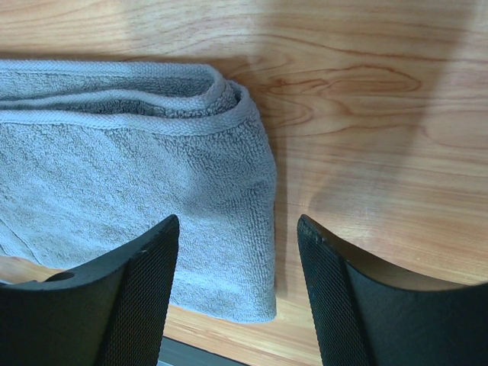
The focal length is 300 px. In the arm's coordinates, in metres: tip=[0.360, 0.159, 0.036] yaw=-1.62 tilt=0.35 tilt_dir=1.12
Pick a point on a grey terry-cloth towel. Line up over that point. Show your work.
Grey terry-cloth towel: at (114, 146)
Where the gripper would land: (242, 213)
Offset right in the picture: about -0.069 m
Offset up in the picture: about 0.027 m
Picture right, in the arm's axes = (cos(yaw), sin(yaw)) = (cos(-1.62), sin(-1.62)) = (-0.049, -0.999)
Picture up, in the arm's axes = (-sin(yaw), cos(yaw)) = (0.999, -0.049)
Move = offset right * picture right + offset up * picture up = -0.069 * (-0.049, -0.999) + 0.027 * (0.999, -0.049) = (0.030, 0.068) m
Goal = tip + move = (0.360, 0.159) + (0.030, 0.068) = (0.390, 0.227) m
Distance to move = sqrt(0.030^2 + 0.068^2) = 0.074 m
Lined up before the move (within 0.02 m)? 0.074 >= 0.02, so no
